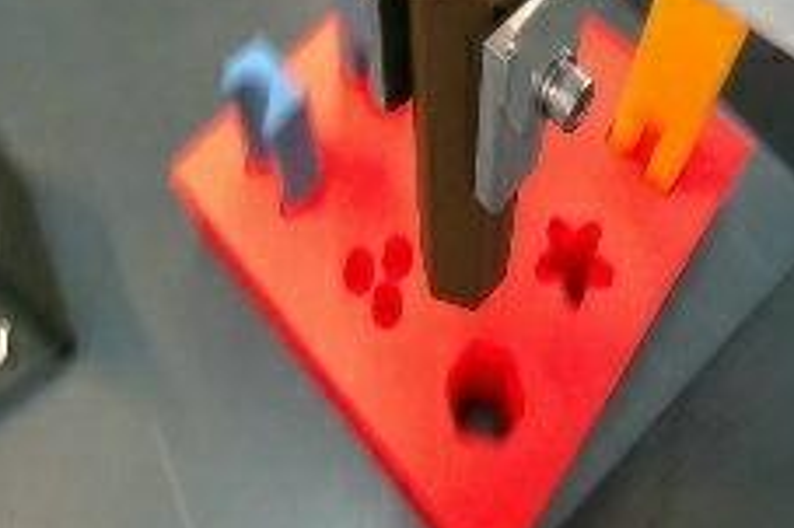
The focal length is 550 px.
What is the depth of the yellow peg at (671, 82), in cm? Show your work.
True size ≈ 3.7 cm
Edges: (635, 67), (712, 100)
Size in pixels = √((712 − 635)² + (100 − 67)²) = 84 px
Depth = focal length × true size / size in pixels = 550 × 3.7 / 84 = 24.2 cm
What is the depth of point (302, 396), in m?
0.298
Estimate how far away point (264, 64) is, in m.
0.259
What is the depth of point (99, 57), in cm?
40.3
